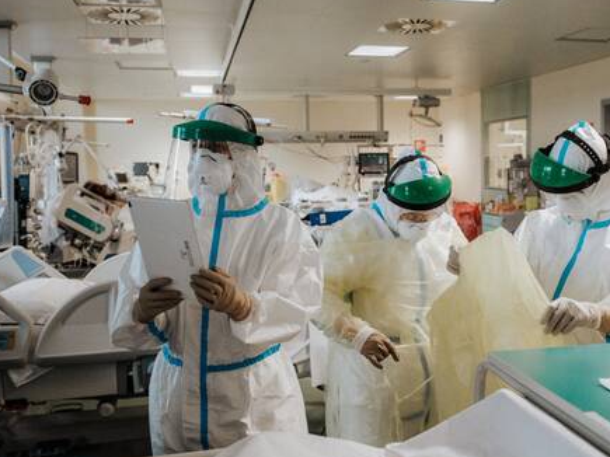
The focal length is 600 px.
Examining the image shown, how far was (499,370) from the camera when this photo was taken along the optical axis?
1.07 meters

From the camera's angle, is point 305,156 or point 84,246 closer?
point 84,246

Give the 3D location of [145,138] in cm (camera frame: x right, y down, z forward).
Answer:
(-286, -163, 1106)

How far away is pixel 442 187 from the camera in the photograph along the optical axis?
77.1 inches

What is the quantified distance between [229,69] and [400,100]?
5.08 m

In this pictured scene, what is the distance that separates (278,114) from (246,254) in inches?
389

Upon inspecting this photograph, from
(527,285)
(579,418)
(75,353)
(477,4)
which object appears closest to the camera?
(579,418)

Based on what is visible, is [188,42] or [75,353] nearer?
[75,353]

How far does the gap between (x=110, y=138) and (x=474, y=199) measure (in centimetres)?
654

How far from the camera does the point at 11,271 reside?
131 inches

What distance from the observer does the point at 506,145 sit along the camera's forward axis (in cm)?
882

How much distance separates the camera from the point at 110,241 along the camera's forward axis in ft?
16.1

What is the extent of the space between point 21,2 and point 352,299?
4.08 metres

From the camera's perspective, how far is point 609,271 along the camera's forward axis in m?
1.77

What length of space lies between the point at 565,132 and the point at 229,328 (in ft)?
3.95

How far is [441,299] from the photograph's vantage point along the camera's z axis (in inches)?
67.3

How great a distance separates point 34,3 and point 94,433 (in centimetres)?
337

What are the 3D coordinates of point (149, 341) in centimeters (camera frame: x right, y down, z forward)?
(-42, 31, 168)

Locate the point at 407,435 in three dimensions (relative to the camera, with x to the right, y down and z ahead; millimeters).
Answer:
(334, 671, 1931)

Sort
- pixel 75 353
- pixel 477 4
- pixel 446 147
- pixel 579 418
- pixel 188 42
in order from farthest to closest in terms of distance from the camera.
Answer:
pixel 446 147, pixel 188 42, pixel 477 4, pixel 75 353, pixel 579 418

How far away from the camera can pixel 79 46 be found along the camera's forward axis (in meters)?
6.39

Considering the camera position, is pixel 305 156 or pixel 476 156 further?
pixel 305 156

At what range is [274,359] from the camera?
67.1 inches
